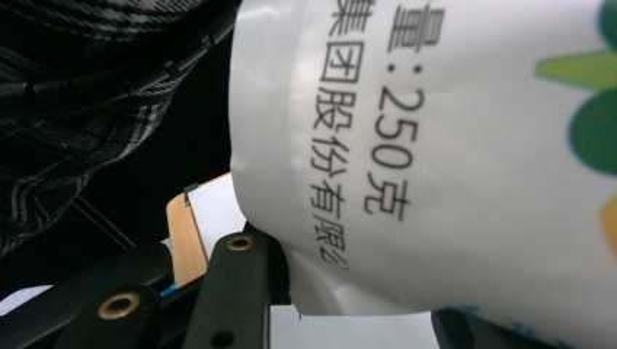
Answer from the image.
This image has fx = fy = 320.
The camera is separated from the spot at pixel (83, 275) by 37.9 centimeters.
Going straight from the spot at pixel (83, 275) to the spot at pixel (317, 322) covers 33.0 centimeters.
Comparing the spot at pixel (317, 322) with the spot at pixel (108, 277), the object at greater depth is the spot at pixel (108, 277).
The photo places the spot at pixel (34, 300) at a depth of 35.8 centimeters.
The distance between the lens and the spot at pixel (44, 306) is 34.6 centimeters.
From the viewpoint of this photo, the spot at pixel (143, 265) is 37.3 centimeters away.
